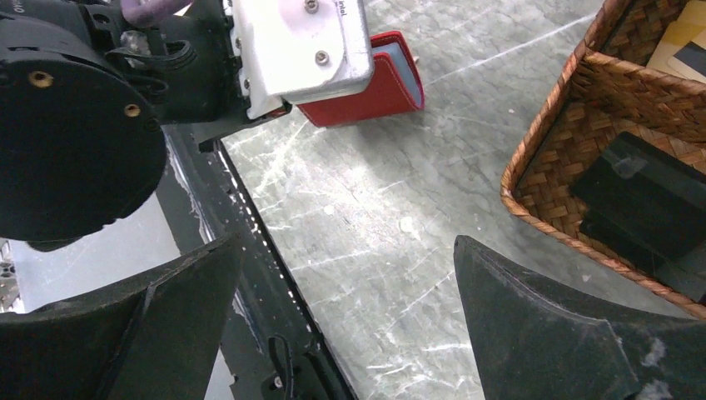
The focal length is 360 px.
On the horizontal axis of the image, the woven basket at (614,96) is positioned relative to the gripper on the right.
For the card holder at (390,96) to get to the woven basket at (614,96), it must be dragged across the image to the right.
